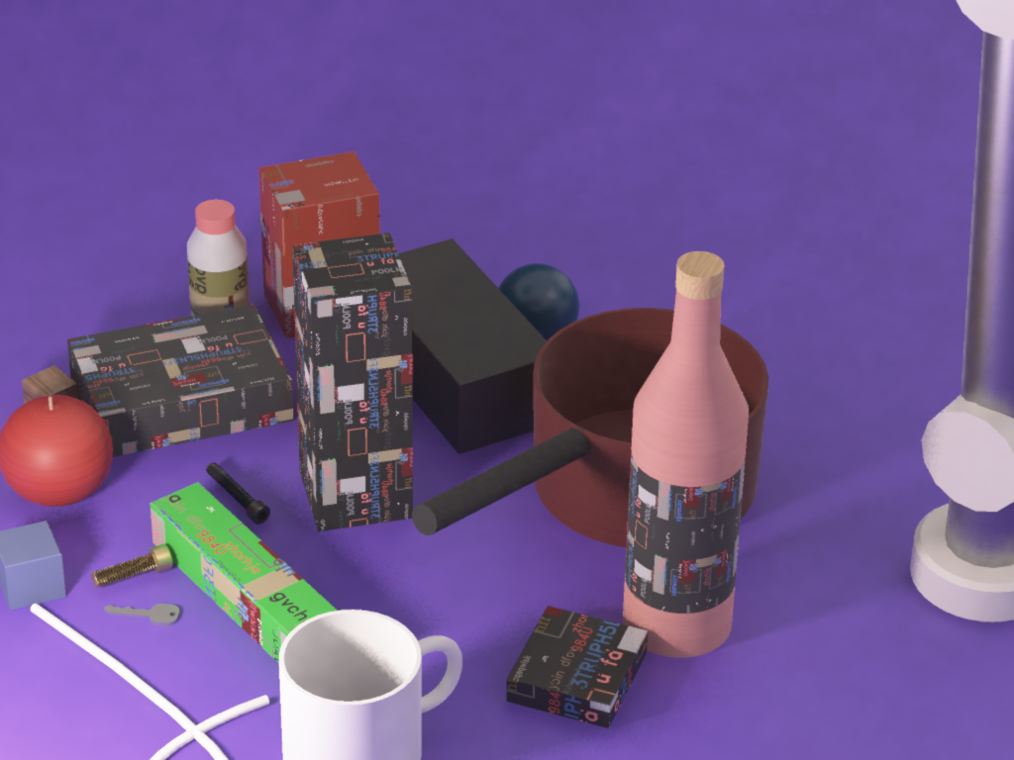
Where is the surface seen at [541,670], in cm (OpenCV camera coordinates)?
(2.3, 19.5, 199.8)

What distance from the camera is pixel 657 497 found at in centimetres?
196.8

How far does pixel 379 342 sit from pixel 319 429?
0.08 m

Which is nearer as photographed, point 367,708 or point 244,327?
point 367,708

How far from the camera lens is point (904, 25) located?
2.75 meters

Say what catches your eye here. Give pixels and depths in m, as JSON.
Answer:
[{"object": "bottle", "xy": [217, 260], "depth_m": 2.295}]

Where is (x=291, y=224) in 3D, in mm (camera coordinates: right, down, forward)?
(-165, -119, 2275)

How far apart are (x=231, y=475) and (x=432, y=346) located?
17.7 centimetres

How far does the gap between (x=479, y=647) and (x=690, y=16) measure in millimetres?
901

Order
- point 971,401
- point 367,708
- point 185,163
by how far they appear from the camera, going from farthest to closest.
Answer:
1. point 185,163
2. point 971,401
3. point 367,708

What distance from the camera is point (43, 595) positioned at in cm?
207.5

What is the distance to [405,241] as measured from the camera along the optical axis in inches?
96.45

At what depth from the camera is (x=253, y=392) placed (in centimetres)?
222.2

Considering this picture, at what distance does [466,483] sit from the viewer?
78.98 inches

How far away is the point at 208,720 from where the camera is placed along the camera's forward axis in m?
1.98

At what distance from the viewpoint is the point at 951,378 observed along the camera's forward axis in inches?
90.90

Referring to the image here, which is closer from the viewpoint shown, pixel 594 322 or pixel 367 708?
pixel 367 708

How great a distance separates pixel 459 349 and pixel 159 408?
22.6cm
